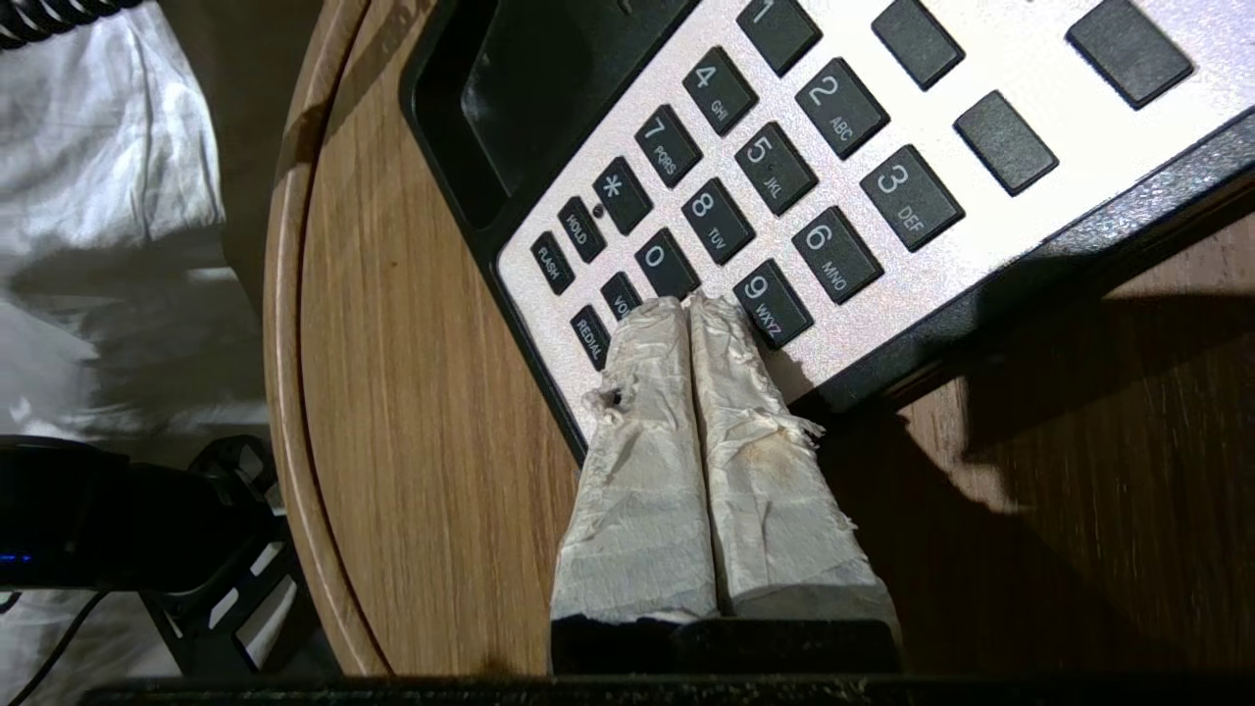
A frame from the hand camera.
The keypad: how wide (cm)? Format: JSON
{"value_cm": 1.0}

